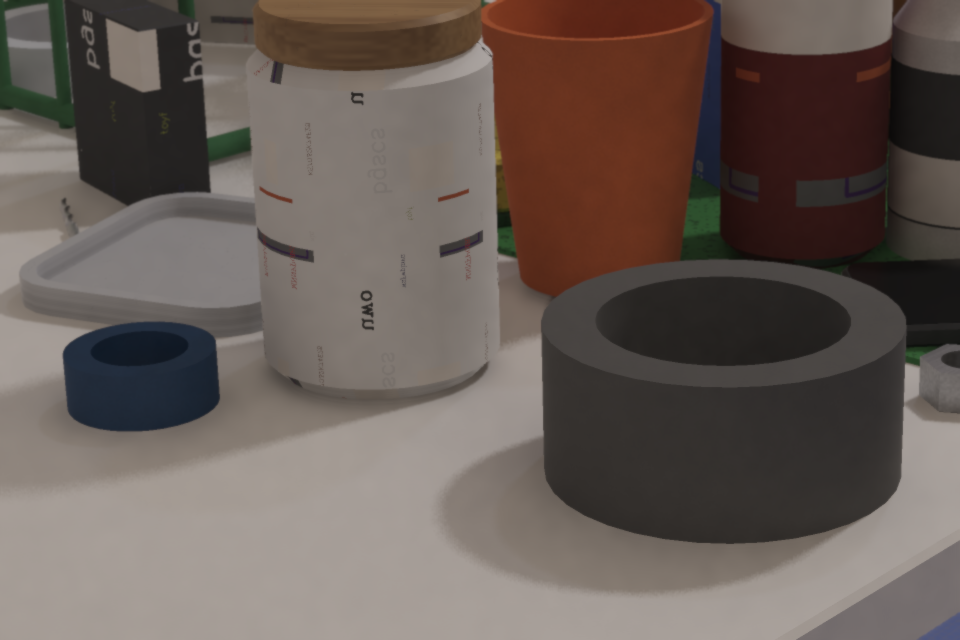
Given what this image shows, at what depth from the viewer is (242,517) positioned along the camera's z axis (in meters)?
0.72

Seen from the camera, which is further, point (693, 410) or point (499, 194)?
point (499, 194)

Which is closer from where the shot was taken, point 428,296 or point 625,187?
point 428,296

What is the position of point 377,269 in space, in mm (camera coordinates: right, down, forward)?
(-33, -16, 783)

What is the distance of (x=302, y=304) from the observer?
795mm

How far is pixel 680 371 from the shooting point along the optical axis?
692 millimetres

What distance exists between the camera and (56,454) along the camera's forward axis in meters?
0.77

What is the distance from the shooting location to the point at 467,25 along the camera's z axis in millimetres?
778

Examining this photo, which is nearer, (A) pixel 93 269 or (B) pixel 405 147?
(B) pixel 405 147

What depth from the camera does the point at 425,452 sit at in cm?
76.3

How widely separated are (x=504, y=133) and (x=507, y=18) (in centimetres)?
4.9

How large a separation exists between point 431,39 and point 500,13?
12.9cm

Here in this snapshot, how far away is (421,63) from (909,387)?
19.2cm

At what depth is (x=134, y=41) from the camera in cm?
96.7

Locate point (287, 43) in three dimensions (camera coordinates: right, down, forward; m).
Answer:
(-0.060, -0.087, 0.769)

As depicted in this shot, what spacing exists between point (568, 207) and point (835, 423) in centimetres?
20.0

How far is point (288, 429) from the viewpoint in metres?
0.78
